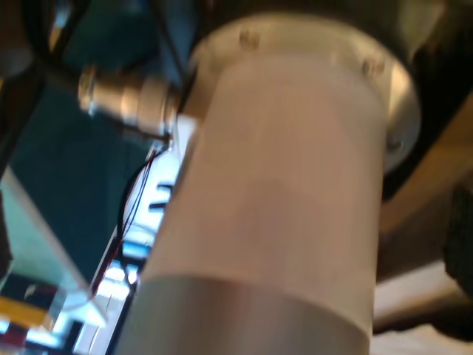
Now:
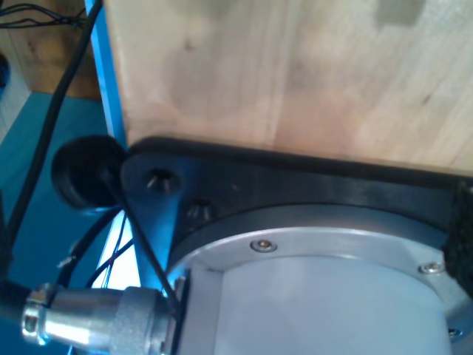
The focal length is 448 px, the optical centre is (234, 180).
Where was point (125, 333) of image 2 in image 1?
[148, 105]
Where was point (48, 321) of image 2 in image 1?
[95, 91]
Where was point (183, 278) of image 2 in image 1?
[191, 73]
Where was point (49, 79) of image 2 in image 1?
out of view
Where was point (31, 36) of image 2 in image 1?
out of view
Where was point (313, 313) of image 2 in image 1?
[274, 86]
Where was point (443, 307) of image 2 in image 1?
[386, 117]
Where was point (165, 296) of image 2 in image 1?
[179, 86]
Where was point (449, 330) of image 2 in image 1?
[396, 147]
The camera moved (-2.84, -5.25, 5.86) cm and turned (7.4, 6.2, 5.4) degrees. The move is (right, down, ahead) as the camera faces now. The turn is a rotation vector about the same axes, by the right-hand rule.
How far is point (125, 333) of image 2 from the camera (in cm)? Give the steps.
Same point in image 1: (148, 105)
Lens distortion: small
Corrected for the turn = (148, 105) rotated by (-7.4, -6.2, -5.4) degrees = (94, 173)
Shift in y = 173 − 333 = -160 px
Pixels from centre = 173 − 180 = -7 px
Depth = (focal length × move down − pixels from centre × move ahead) / shift = (448 × (-5.25) − (-7) × 5.86) / (-160) = (-2352 − (-41.02)) / (-160) = -2310.98 / (-160) = 14.4 cm
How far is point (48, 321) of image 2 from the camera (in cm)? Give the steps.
Same point in image 1: (95, 91)
Lens distortion: small
Corrected for the turn = (95, 91) rotated by (-7.4, -6.2, -5.4) degrees = (37, 164)
Shift in y = 164 − 321 = -157 px
Pixels from centre = 164 − 180 = -16 px
Depth = (focal length × move down − pixels from centre × move ahead) / shift = (448 × (-5.25) − (-16) × 5.86) / (-157) = (-2352 − (-93.76)) / (-157) = -2258.24 / (-157) = 14.4 cm
